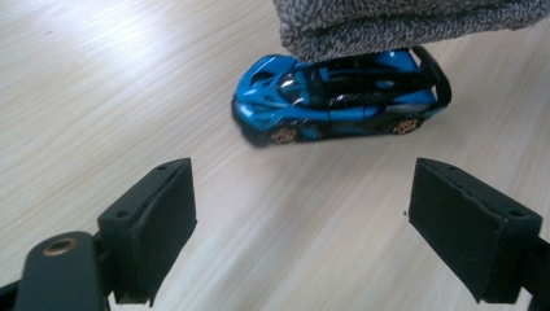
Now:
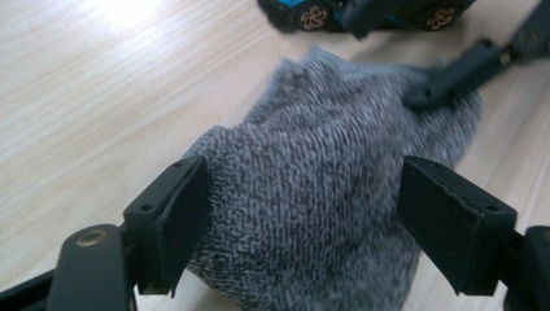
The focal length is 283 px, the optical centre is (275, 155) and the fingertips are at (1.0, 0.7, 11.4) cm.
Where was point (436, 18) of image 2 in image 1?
[401, 126]
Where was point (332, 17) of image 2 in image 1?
[301, 133]
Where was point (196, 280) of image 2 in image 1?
out of view
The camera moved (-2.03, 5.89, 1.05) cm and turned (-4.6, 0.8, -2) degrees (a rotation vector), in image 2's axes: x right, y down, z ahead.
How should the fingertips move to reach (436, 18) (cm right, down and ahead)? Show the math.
In image 1: (401, 126)
Lens distortion: small
Without the rotation = (401, 126) rotated by (4.6, -0.8, 2) degrees = (399, 107)
Disparity in y = 107 - 18 = 89 px
Pixels from centre = 107 - 155 = -48 px
Depth = (focal length * move down - pixels from centre * move ahead) / disparity = (283 * 5.89 - (-48) * 1.05) / 89 = (1666.87 - (-50.4)) / 89 = 1717.27 / 89 = 19.3 cm
Right of the camera ≈ 11.1 cm
Down from the camera ≈ -9.5 cm
Offset = (right, down, depth) - fingertips = (11.1, -9.5, 19.3) - (1.0, 0.7, 11.4) = (10.1, -10.2, 7.9) cm
If I closed now, would that point be between the fingertips? no
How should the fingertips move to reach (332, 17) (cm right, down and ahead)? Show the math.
In image 1: (301, 133)
Lens distortion: small
Without the rotation = (301, 133) rotated by (4.6, -0.8, 2) degrees = (298, 111)
Disparity in y = 111 - 17 = 94 px
Pixels from centre = 111 - 155 = -44 px
Depth = (focal length * move down - pixels from centre * move ahead) / disparity = (283 * 5.89 - (-44) * 1.05) / 94 = (1666.87 - (-46.2)) / 94 = 1713.07 / 94 = 18.2 cm
Right of the camera = (x - centre x) * depth / focal length = (332 - 275) * 18.2 / 283 = 3.7 cm
Down from the camera = (y - centre y) * depth / focal length = (17 - 155) * 18.2 / 283 = -8.9 cm
Offset = (right, down, depth) - fingertips = (3.7, -8.9, 18.2) - (1.0, 0.7, 11.4) = (2.7, -9.6, 6.8) cm
If I closed now, would that point be between the fingertips? no
